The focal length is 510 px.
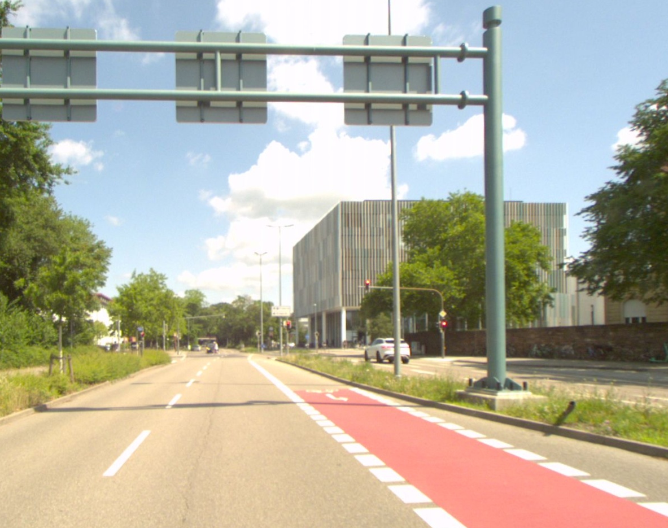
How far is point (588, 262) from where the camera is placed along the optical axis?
110ft

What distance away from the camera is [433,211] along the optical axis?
55.2m

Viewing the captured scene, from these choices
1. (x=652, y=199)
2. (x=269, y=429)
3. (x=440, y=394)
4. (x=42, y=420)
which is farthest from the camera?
(x=652, y=199)

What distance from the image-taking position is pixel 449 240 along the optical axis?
5274 cm

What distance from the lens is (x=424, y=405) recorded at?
1141 cm

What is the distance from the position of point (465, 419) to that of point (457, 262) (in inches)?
1702

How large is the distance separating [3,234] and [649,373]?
109 ft

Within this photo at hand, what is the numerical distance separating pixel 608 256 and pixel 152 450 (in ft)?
104

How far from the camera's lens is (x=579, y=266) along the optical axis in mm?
33645

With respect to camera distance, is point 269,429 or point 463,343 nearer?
point 269,429

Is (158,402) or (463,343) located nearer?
(158,402)

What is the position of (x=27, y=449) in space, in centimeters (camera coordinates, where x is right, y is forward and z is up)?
(-486, 701, -290)

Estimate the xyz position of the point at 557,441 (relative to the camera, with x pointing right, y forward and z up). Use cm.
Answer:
(302, 783, -254)

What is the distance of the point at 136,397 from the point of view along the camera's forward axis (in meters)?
14.1

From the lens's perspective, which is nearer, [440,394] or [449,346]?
[440,394]

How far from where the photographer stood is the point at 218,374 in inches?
922

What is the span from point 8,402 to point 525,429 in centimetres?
991

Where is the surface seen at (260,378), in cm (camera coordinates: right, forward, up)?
(-314, 2065, -469)

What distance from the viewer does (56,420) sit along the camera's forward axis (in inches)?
386

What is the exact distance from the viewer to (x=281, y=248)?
48671 mm

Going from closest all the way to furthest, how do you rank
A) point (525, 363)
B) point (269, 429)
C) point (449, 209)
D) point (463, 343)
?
point (269, 429) → point (525, 363) → point (463, 343) → point (449, 209)

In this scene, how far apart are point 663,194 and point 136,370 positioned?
2721 centimetres

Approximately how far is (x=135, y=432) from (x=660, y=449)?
25.1ft
